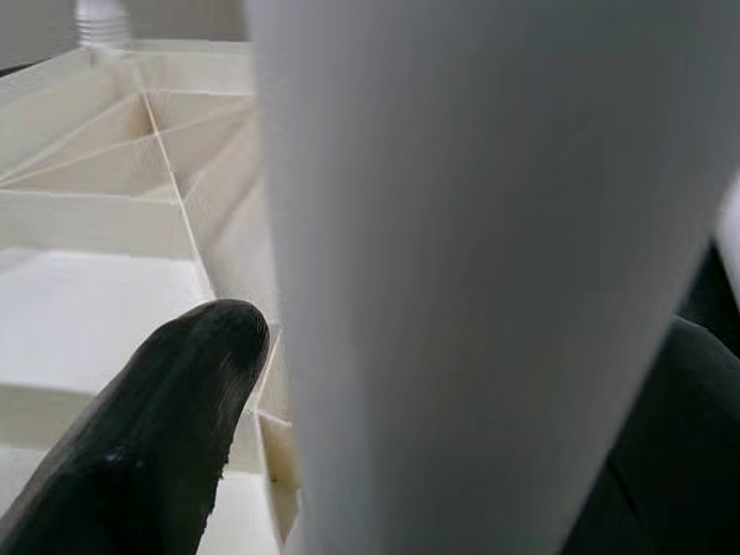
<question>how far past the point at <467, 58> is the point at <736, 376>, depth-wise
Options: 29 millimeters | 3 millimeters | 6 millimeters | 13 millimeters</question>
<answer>29 millimeters</answer>
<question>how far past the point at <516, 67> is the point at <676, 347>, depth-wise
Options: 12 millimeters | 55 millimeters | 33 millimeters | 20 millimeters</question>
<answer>33 millimeters</answer>
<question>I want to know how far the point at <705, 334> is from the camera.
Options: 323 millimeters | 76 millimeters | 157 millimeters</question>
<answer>76 millimeters</answer>
